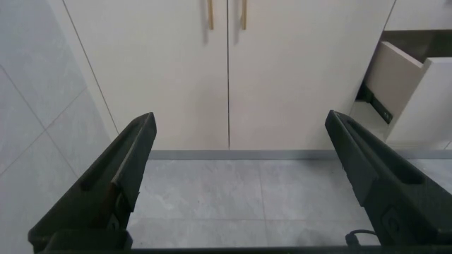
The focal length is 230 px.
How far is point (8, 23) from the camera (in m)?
0.446
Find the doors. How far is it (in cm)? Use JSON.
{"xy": [162, 77], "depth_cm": 68.9}
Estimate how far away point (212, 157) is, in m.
1.003
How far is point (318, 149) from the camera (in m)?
0.898
